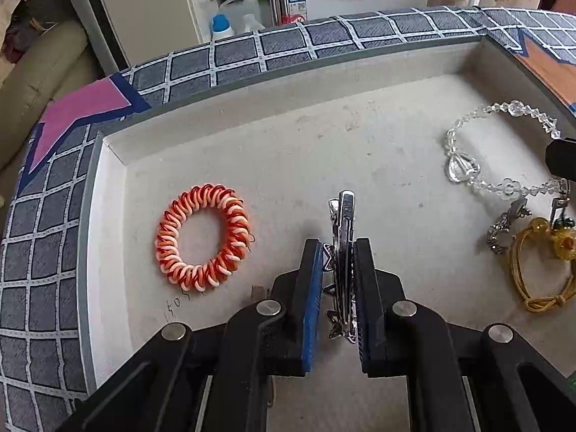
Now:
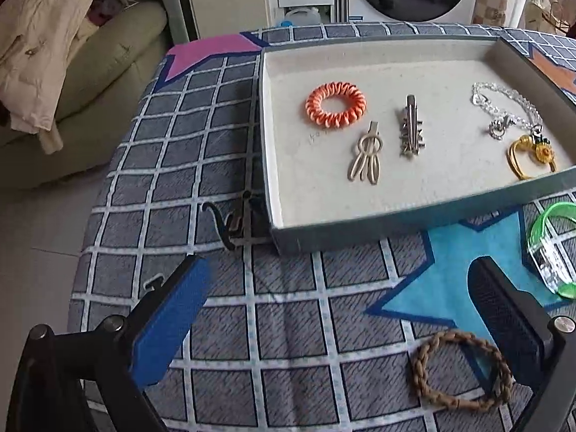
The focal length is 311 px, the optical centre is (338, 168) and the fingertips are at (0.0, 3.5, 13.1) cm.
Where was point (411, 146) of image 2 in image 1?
[339, 319]
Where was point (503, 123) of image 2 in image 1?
[507, 217]
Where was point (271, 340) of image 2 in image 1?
out of view
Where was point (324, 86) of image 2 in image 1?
[180, 198]
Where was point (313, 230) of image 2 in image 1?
out of view
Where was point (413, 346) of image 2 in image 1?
out of view
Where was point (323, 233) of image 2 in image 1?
out of view
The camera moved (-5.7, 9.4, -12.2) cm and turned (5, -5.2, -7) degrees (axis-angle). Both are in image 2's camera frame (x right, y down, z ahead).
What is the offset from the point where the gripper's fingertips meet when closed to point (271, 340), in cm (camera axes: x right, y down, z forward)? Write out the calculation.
Match in image 1: out of view, so can't triangulate
Estimated depth ≈ 14.9 cm
Right of the camera ≈ -3.7 cm
Down from the camera ≈ 9.4 cm
Offset = (right, down, depth) - fingertips = (-3.7, 9.4, 14.9) - (0.0, 3.5, 13.1) = (-3.7, 5.9, 1.8) cm
Between the fingers? no
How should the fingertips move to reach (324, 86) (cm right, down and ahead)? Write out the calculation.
Match in image 1: (180, 198)
Lens distortion: large, but it mostly cancels out here
With the camera's turn undone = (180, 198) rotated by (-5, 5.2, 7) degrees = (209, 207)
Shift in y = 207 - 86 = 121 px
Pixels from centre = 207 - 168 = 39 px
Depth = (focal length * move down - pixels from centre * move ahead) / shift = (311 * 9.4 - 39 * (-12.2)) / 121 = (2923.4 - (-475.8)) / 121 = 3399.2 / 121 = 28.1 cm
Right of the camera ≈ -1.4 cm
Down from the camera ≈ -7.7 cm
Offset = (right, down, depth) - fingertips = (-1.4, -7.7, 28.1) - (0.0, 3.5, 13.1) = (-1.4, -11.2, 15.0) cm
Between the fingers? no
